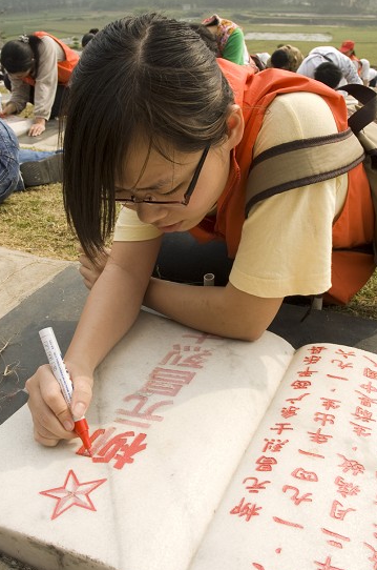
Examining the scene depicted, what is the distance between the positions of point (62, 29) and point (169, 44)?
67641 mm

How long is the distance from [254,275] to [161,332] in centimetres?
38

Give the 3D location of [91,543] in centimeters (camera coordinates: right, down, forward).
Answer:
(-16, 44, 99)

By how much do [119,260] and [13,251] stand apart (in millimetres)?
1013

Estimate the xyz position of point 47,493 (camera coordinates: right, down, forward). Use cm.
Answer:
(-26, 39, 109)

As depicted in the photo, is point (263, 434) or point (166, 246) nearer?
point (263, 434)

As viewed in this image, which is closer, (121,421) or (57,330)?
(121,421)

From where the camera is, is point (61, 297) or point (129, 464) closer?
point (129, 464)

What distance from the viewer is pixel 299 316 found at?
190cm

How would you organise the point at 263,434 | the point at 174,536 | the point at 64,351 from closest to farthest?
the point at 174,536, the point at 263,434, the point at 64,351

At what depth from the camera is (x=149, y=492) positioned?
1.07m

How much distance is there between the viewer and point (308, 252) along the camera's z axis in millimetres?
1299

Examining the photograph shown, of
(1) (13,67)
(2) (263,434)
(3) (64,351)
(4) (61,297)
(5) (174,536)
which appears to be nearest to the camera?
(5) (174,536)

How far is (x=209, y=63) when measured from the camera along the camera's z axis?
1.13 m

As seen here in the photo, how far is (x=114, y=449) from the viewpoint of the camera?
46.6 inches

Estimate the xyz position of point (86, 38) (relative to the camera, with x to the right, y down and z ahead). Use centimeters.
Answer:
(-165, -400, 912)

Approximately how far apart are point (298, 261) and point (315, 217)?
0.35 feet

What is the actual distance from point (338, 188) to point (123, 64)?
0.70 m

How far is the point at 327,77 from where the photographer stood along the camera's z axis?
17.4ft

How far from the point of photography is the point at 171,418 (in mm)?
1251

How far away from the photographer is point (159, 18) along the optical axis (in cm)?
116

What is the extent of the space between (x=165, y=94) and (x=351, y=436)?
0.78 m

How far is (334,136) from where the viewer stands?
1.32 m
